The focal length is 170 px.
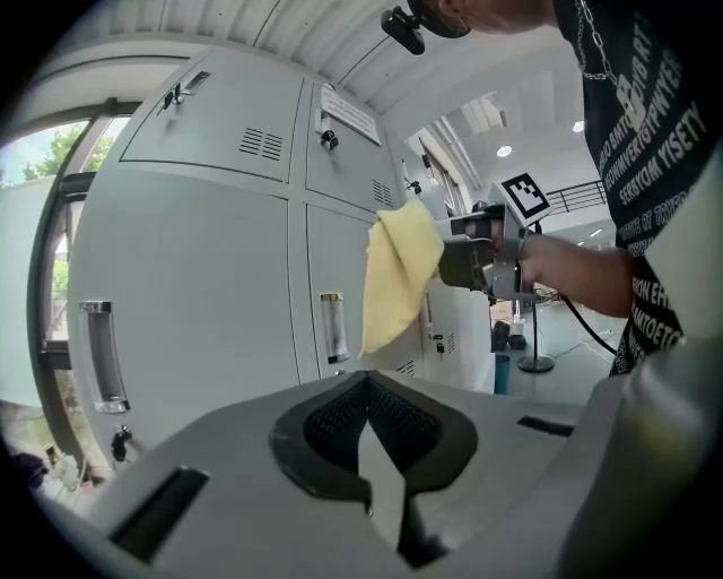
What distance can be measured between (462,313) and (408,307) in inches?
24.79

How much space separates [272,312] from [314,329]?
0.212 feet

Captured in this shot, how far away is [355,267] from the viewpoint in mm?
307

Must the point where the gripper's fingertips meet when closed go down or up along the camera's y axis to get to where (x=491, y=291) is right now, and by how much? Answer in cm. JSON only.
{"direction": "up", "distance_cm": 4.9}

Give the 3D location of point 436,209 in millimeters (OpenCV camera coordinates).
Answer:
(314, -331, 659)

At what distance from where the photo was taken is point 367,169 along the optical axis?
1.249 feet

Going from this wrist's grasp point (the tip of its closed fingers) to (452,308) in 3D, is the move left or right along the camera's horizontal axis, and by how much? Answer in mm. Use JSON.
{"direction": "right", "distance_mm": 330}

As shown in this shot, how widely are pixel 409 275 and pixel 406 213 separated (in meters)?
0.077

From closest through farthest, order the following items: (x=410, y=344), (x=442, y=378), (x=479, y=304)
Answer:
(x=410, y=344)
(x=442, y=378)
(x=479, y=304)

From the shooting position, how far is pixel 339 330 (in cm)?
26.5

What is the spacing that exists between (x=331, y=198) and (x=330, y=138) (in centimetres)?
13.9

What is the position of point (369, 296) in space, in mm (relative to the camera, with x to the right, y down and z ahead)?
(8, 11, 188)

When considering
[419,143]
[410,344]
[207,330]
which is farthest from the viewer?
[419,143]

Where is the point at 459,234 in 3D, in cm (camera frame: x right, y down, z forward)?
(11.2, -6.1, 17.8)

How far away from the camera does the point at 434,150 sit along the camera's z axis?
3.631 m

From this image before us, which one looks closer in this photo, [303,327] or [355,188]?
[303,327]

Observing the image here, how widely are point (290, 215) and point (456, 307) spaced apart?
65.9 centimetres

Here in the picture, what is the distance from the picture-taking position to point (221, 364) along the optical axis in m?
0.146

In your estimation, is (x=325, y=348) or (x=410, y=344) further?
(x=410, y=344)

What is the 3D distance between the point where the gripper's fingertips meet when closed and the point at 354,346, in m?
0.178

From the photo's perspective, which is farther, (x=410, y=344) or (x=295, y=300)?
(x=410, y=344)

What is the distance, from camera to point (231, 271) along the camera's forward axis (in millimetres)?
171

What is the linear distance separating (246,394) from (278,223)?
0.225m

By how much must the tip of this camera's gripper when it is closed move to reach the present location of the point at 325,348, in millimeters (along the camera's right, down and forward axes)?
(-63, 39, 134)

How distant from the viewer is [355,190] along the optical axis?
337 millimetres

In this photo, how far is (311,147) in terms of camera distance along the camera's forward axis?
0.894ft

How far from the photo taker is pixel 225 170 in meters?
0.169
